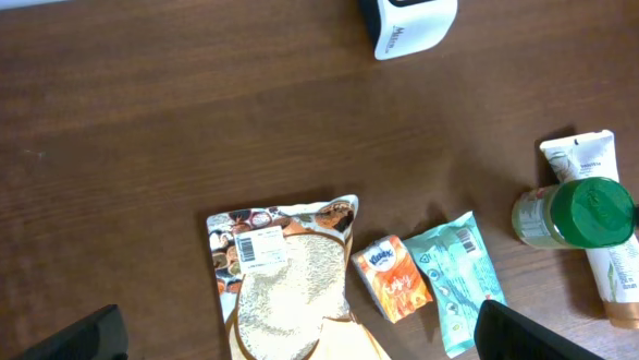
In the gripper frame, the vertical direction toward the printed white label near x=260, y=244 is down.
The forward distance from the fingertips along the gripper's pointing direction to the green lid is 21.3 cm.
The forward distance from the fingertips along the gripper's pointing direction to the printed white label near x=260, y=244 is 22.9 cm.
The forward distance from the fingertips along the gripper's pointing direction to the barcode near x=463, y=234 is 23.8 cm.
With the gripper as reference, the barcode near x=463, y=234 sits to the right.
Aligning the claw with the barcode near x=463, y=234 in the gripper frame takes 16.4 cm right and 12.1 cm down.
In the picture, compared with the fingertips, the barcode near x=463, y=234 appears higher.
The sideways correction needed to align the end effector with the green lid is 26.6 cm right.
